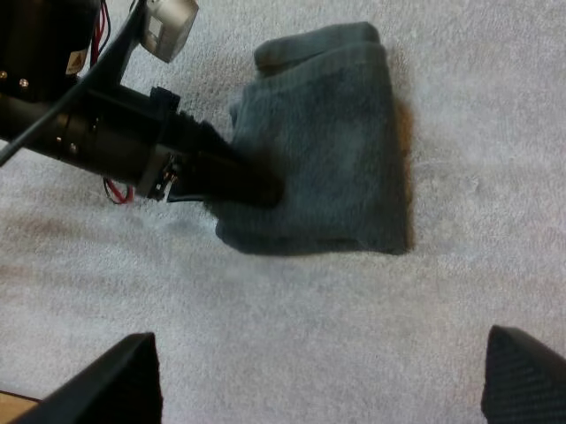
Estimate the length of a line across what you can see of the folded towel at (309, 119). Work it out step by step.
True size ≈ 15.0 cm
Edge pixels: (309, 32), (309, 253)
Size in pixels = 253 - 32 = 221 px
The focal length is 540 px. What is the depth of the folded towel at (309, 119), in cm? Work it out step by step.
Distance from the camera = focal length * true size / size in pixels = 540 * 15.0 / 221 = 36.7 cm
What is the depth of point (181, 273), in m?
0.386
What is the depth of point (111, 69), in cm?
27.8
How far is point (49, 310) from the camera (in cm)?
42.6
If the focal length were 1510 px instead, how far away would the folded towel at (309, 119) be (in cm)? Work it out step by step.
Distance from the camera = focal length * true size / size in pixels = 1510 * 15.0 / 221 = 102.5 cm
